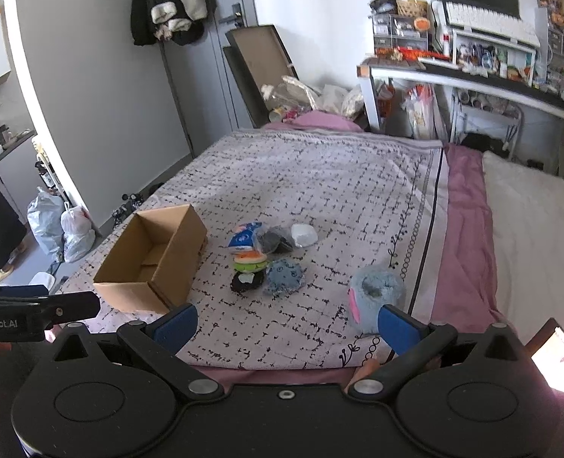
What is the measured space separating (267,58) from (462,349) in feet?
4.350

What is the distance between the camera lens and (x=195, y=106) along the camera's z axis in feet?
5.520

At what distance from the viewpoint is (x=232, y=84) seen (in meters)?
1.458

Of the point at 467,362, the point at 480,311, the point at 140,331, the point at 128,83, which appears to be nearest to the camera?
the point at 467,362

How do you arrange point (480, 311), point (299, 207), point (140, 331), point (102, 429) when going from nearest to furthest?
point (102, 429)
point (140, 331)
point (480, 311)
point (299, 207)

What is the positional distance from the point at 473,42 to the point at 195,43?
144.5 centimetres

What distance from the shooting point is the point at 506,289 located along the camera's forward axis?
35.1 centimetres

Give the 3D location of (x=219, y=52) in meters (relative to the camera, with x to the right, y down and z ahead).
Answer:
(-0.357, -1.000, 1.343)

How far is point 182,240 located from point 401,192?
17.98 inches

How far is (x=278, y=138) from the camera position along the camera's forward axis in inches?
34.20

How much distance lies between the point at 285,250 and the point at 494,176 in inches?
22.40

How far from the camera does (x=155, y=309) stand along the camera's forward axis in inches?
16.32

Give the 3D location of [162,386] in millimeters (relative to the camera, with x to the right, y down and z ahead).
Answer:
(-27, 35, 52)

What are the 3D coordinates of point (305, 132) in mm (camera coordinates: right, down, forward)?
(77, -316, 882)

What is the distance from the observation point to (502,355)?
6.1 centimetres

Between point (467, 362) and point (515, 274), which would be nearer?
point (467, 362)

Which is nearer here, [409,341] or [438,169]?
[409,341]

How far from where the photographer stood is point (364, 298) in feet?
1.102

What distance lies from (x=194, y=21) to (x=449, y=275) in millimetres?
1583

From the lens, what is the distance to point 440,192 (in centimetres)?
55.4

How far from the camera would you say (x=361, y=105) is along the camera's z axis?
0.946 m

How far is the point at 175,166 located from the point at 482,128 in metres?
1.868
